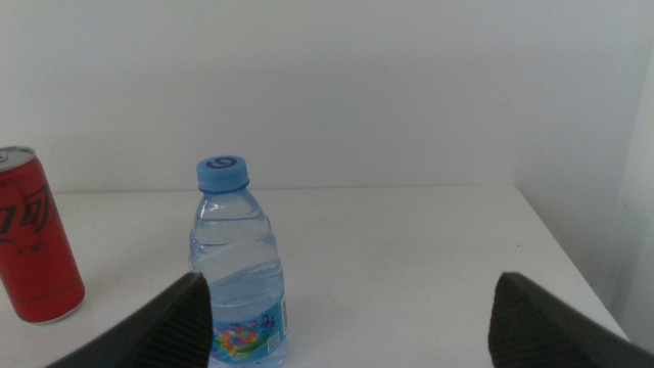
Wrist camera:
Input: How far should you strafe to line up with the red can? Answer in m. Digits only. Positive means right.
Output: -0.251
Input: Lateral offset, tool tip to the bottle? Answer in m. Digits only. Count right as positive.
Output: -0.067
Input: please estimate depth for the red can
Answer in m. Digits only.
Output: 0.395
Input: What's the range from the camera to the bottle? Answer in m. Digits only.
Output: 0.308
